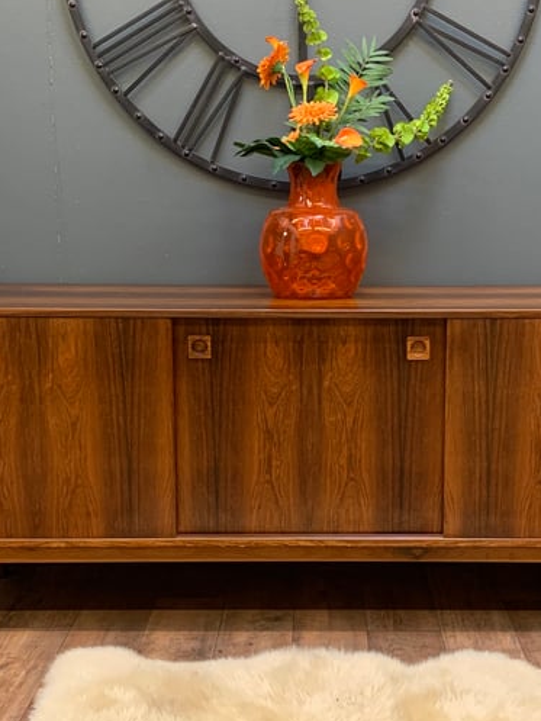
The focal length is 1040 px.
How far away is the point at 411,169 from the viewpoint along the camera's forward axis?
2.45 metres

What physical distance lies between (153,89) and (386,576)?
1301mm

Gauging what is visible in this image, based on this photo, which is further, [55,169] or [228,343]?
[55,169]

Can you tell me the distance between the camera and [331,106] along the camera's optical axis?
2.15 m

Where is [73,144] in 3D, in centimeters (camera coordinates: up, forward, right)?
(51, 249, -47)

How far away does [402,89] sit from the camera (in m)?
2.44

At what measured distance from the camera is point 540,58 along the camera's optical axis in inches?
95.0

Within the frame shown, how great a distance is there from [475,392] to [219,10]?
108cm

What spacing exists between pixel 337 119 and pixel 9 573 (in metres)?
1.37

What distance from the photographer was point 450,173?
8.07ft

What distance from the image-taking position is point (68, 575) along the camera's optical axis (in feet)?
8.51

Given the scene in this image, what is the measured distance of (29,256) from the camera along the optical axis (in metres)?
2.53

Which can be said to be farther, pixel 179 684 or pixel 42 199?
pixel 42 199

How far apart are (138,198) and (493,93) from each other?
0.88 m

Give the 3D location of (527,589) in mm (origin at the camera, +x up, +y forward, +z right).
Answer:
(-550, 2457, 616)

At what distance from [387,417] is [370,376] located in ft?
0.30

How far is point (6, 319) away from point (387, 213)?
933 mm

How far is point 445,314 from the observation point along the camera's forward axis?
2038mm

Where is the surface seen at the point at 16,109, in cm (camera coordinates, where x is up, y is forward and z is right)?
(59, 248, -60)

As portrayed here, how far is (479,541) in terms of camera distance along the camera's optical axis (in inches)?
84.0
